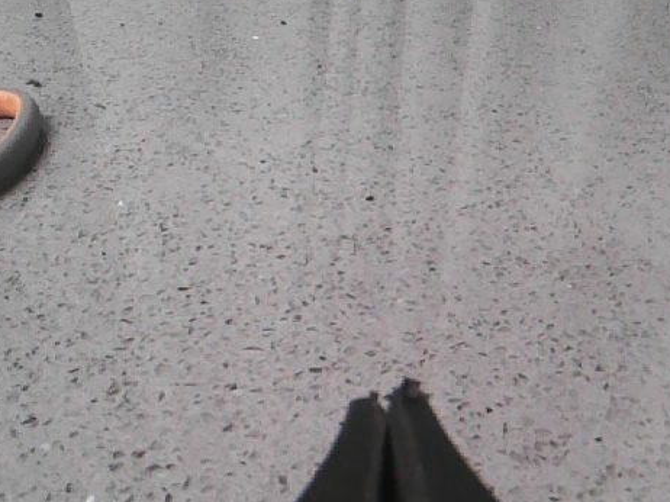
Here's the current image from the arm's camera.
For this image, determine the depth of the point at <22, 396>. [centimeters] about 17.7 cm
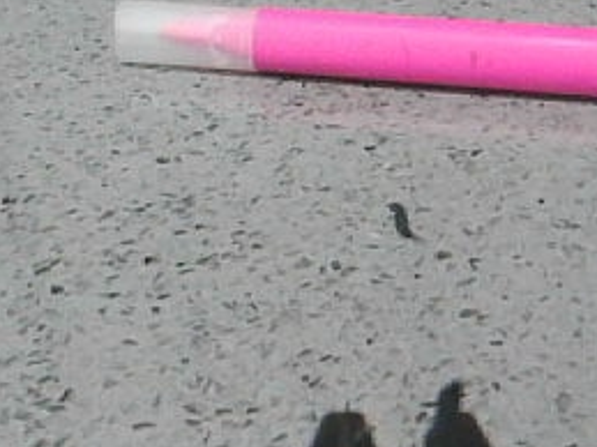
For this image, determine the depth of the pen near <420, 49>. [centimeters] about 25.7 cm
